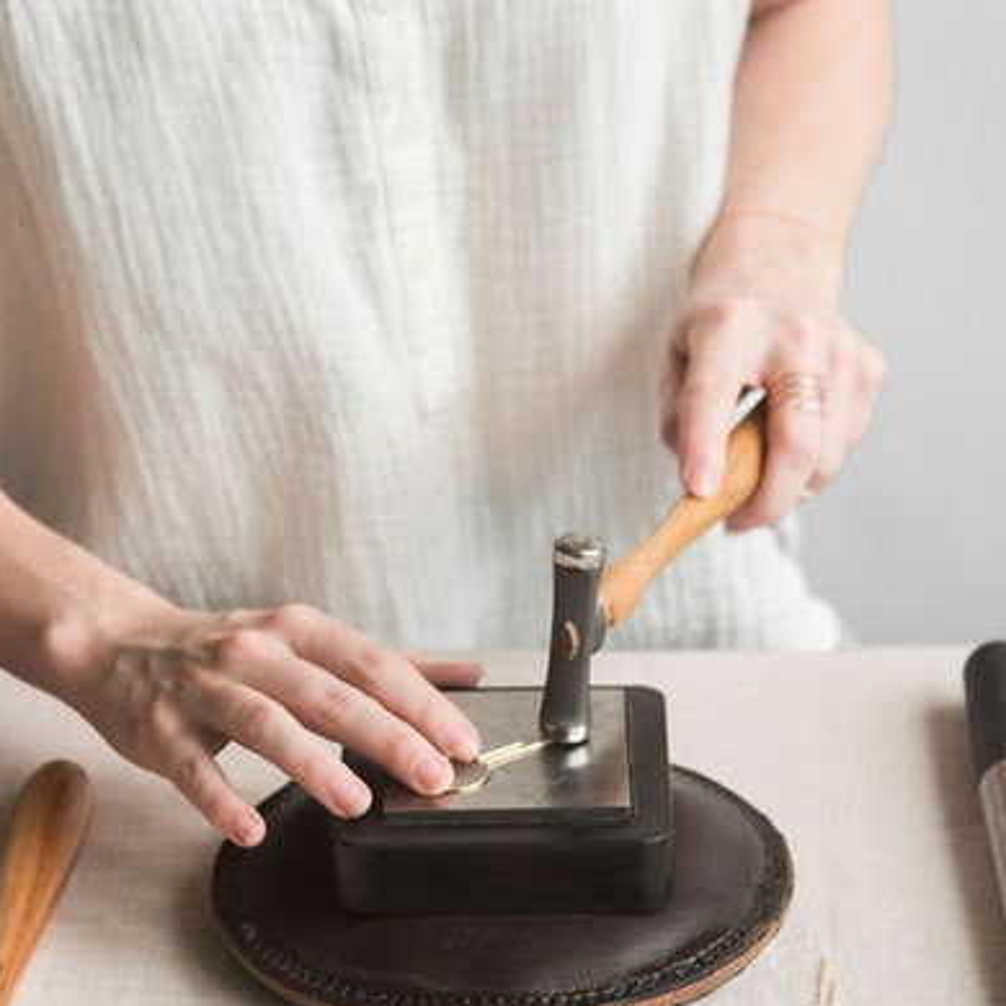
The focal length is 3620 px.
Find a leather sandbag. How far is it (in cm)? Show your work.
Location: (504, 947)
Edge pixels: (225, 942), (782, 917)
Apparent size = √((782 − 225)² + (942 − 917)²) = 558 px
True size ≈ 15.3 cm
Depth = focal length × true size / apparent size = 3620 × 15.3 / 558 = 99.3 cm
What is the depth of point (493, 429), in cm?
133.1
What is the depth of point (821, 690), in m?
1.15
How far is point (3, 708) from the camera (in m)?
1.17
